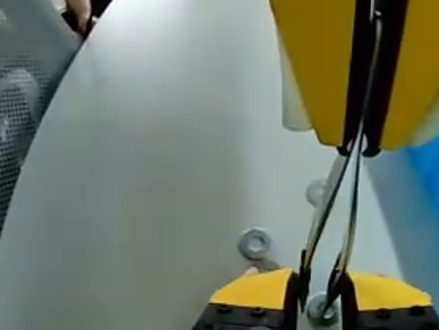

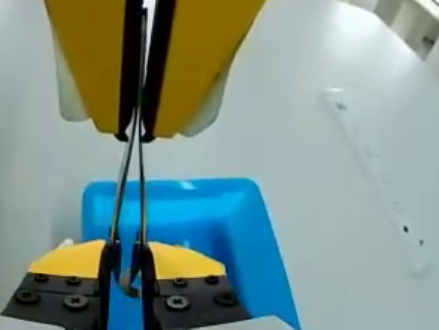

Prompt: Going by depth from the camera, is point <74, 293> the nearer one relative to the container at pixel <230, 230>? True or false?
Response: true

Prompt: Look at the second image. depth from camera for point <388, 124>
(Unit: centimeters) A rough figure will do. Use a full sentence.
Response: The distance between the lens and point <388, 124> is 46 centimetres.

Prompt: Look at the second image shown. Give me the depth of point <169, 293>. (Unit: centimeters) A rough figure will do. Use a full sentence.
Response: The z-distance from the camera to point <169, 293> is 8 centimetres.

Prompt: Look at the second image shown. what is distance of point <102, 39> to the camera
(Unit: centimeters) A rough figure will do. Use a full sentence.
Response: Looking through the camera, point <102, 39> is about 4 centimetres away.

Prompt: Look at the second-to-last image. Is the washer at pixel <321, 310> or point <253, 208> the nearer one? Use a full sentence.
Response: Measured from the camera, the closer of the washer at pixel <321, 310> and point <253, 208> is the washer at pixel <321, 310>.

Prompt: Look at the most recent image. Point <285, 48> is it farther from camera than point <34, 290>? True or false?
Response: true

